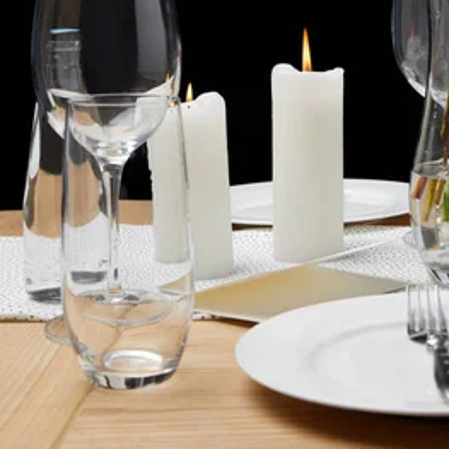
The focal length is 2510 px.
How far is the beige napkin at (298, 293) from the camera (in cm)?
191.1
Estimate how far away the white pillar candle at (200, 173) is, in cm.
201.6
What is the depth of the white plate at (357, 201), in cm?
232.9
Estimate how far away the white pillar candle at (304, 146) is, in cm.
208.0
